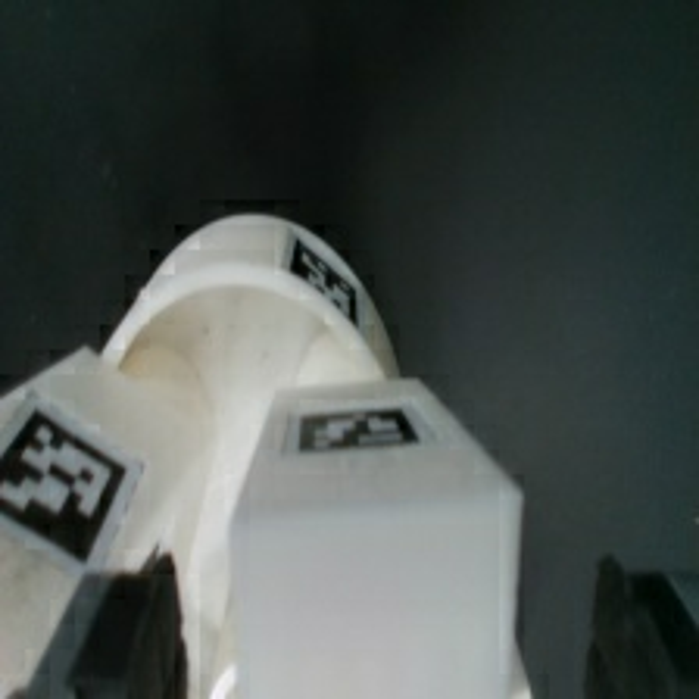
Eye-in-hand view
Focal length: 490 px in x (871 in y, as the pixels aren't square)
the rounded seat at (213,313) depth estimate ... 146 mm.
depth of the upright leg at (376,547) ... 63 mm.
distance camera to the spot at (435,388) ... 164 mm.
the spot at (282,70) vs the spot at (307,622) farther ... The spot at (282,70).
